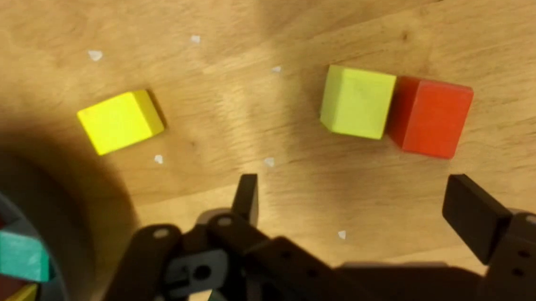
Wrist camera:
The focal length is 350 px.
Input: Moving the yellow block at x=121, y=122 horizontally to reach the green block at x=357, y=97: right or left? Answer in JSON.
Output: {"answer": "right"}
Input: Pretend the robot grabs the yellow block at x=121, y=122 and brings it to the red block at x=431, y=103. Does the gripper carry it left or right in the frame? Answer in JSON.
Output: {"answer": "right"}
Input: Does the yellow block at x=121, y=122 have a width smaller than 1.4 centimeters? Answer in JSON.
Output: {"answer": false}
